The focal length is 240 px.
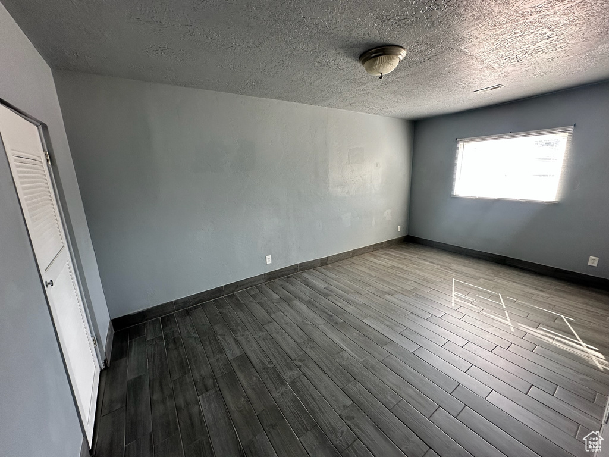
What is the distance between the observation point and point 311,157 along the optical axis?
342 centimetres

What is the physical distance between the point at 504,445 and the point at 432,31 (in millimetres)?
2513

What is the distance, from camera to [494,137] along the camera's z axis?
3.58m

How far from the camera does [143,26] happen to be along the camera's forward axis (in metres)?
1.42

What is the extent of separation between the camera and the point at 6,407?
0.73 meters

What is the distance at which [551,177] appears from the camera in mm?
3145

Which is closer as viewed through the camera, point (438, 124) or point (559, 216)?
point (559, 216)

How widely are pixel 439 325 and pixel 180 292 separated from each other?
278 cm

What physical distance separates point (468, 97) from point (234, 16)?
3.09 m

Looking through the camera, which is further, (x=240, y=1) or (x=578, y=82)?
(x=578, y=82)

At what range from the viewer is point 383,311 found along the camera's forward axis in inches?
101

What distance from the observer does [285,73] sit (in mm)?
2162

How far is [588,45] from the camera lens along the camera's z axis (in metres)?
1.77

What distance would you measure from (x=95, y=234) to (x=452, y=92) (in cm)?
412

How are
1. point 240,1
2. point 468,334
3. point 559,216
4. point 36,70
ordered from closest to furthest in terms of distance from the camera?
point 240,1 → point 36,70 → point 468,334 → point 559,216

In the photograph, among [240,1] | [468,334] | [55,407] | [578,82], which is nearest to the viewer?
[55,407]

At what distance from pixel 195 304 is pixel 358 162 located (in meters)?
3.24

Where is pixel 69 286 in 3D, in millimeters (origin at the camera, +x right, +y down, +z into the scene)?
(-1536, 380, 1541)

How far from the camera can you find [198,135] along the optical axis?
2.53 metres

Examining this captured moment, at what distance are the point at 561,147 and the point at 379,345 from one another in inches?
138

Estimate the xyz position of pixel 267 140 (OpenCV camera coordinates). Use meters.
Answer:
(-0.46, -1.11, 2.99)

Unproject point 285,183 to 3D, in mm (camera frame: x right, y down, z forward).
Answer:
(-258, -619, 3242)

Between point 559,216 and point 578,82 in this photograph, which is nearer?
point 578,82
